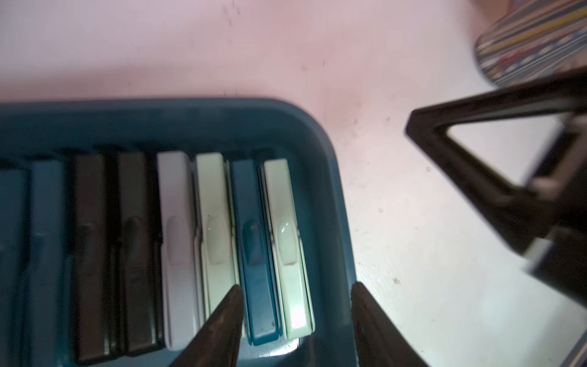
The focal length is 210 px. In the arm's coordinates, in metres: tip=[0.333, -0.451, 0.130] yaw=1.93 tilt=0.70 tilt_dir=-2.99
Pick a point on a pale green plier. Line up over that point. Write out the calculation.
Pale green plier: at (288, 248)
Spot straight below the gripper: (278, 267)
Offset right in the picture ~ 0.008 m
Offset up in the picture ~ 0.014 m
Picture right, in the arm's axes = (cos(yaw), sin(yaw)) = (cos(1.93), sin(1.93)) = (-0.352, 0.936)
Picture up, in the arm's axes = (-sin(yaw), cos(yaw)) = (-0.936, -0.352)
Move = offset right * picture right + offset up * picture up = 0.008 * (-0.352, 0.936) + 0.014 * (-0.936, -0.352) = (-0.016, 0.003) m
Goal = tip + move = (0.333, -0.451) + (-0.016, 0.003) = (0.317, -0.448) m
Distance to move = sqrt((-0.016)**2 + 0.003**2) = 0.016 m
Lined up to begin with (within 0.02 m)? 0.016 < 0.02, so yes
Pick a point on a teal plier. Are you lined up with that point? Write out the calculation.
Teal plier: at (254, 254)
Spot straight below the gripper: (278, 267)
Offset right in the picture ~ -0.020 m
Offset up in the picture ~ 0.010 m
Picture right, in the arm's axes = (cos(yaw), sin(yaw)) = (cos(1.93), sin(1.93)) = (-0.352, 0.936)
Picture up, in the arm's axes = (-sin(yaw), cos(yaw)) = (-0.936, -0.352)
Move = offset right * picture right + offset up * picture up = -0.020 * (-0.352, 0.936) + 0.010 * (-0.936, -0.352) = (-0.002, -0.022) m
Goal = tip + move = (0.333, -0.451) + (-0.002, -0.022) = (0.331, -0.473) m
Distance to move = sqrt((-0.002)**2 + (-0.022)**2) = 0.022 m
Lined up (within 0.02 m)? 0.022 >= 0.02, so no
